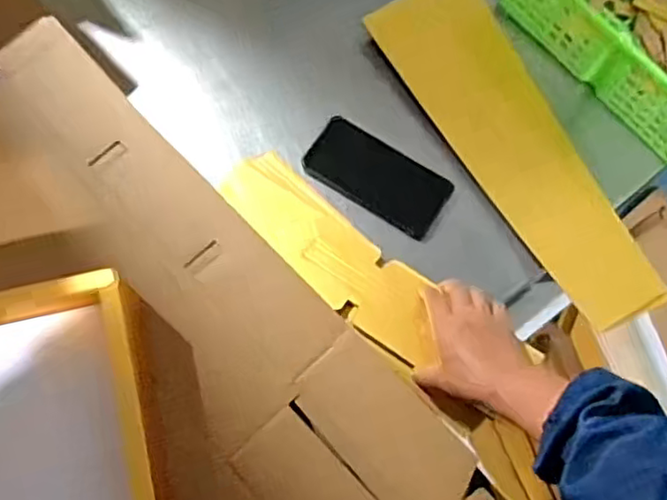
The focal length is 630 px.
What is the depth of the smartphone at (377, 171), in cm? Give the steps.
Opposite edges: (315, 140), (441, 215)
True size parallel to the image plane ≈ 16.3 cm
Apparent size = sqrt((441 - 315)^2 + (215 - 140)^2) = 147 px
Depth = focal length * true size / apparent size = 630 * 16.3 / 147 = 69.9 cm
